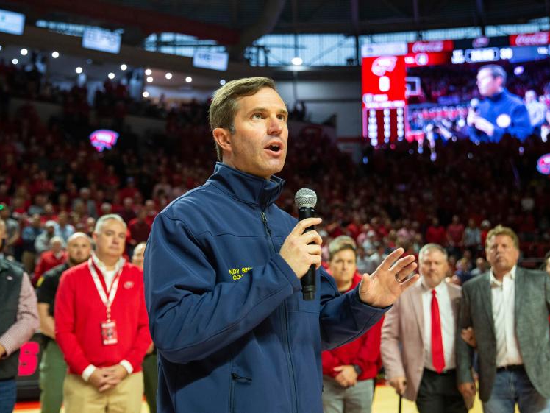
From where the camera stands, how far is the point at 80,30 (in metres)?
24.1

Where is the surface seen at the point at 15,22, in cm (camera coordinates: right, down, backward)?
(-721, -510, -1800)

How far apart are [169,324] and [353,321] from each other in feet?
1.98

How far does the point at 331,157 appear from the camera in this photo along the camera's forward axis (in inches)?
813

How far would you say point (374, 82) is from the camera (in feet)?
66.6

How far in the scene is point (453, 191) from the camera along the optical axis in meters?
17.1

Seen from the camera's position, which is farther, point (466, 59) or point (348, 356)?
point (466, 59)

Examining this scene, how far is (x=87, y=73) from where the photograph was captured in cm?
2246

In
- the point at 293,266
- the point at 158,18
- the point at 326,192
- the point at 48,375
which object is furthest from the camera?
the point at 158,18

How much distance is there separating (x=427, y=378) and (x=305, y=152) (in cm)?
1581

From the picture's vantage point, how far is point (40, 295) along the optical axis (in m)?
5.52

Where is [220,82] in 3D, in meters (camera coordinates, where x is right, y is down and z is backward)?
(-2.07, -4.74, -24.75)

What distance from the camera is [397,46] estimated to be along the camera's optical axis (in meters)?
20.2

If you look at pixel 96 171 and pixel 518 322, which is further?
pixel 96 171

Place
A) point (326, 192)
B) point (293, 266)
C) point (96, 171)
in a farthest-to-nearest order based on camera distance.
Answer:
point (326, 192)
point (96, 171)
point (293, 266)

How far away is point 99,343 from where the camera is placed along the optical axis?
4.30 m

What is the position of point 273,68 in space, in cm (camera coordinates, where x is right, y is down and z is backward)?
(-7, -515, -2413)

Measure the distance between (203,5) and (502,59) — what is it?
1135 cm

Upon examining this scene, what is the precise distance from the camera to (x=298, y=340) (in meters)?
1.83

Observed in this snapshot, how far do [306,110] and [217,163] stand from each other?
76.2 feet

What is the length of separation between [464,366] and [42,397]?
3.25 metres

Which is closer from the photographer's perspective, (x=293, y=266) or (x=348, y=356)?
(x=293, y=266)

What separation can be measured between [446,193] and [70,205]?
386 inches
